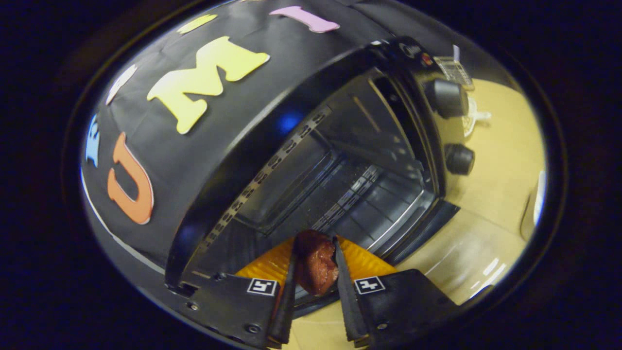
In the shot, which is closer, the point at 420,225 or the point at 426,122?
the point at 426,122

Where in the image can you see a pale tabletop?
(500, 160)

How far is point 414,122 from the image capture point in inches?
3.29

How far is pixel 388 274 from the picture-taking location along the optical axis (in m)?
0.06

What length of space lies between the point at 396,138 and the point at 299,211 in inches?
7.32

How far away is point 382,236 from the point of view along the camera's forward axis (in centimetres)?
13.8

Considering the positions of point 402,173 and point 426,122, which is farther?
point 402,173

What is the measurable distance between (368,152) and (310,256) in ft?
0.49

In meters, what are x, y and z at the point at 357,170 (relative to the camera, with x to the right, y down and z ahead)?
(0.061, -0.011, 0.219)

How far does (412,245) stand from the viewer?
0.398 ft

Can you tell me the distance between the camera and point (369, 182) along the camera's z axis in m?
0.19

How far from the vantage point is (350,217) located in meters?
0.18

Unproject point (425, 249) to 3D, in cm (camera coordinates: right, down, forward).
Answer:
(12.4, 9.3, 12.3)

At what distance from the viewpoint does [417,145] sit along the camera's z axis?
0.10 metres

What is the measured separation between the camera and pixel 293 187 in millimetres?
289

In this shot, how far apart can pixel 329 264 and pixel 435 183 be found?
0.13 m

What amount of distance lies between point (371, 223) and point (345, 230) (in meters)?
0.03

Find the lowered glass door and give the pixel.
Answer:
(437, 214)

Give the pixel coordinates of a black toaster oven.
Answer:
[272,121]

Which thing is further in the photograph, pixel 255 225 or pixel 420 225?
pixel 255 225
